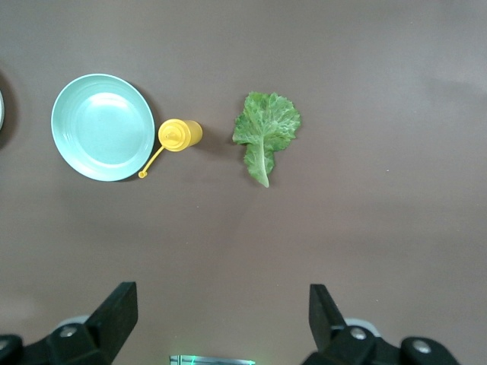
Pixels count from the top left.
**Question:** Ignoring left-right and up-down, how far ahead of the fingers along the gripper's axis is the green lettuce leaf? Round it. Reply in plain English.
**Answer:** The remaining forward travel before the fingers are even with the green lettuce leaf is 0.40 m.

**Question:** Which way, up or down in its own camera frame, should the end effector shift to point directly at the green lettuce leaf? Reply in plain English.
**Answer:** To aim directly at the green lettuce leaf, the end effector must shift, in its own camera frame, up.

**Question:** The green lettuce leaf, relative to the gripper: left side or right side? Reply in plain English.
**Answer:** In the photo, the green lettuce leaf is found to the right of the gripper.

